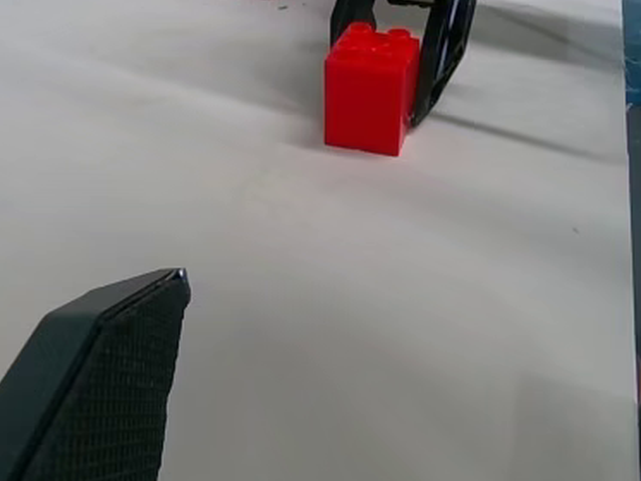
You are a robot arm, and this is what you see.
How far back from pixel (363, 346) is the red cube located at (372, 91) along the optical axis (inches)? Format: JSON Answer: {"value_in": 2.6}
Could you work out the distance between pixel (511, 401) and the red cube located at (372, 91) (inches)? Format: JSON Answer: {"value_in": 5.2}
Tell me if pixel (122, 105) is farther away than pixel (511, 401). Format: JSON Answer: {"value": true}
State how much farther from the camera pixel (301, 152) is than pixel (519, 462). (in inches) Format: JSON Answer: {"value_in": 4.6}
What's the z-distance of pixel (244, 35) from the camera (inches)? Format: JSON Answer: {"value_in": 14.6}
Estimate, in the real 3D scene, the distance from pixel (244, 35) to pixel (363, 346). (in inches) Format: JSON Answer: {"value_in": 9.2}
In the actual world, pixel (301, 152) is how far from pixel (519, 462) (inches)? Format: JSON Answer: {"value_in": 6.2}
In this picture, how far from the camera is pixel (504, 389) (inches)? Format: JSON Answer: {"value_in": 7.1}
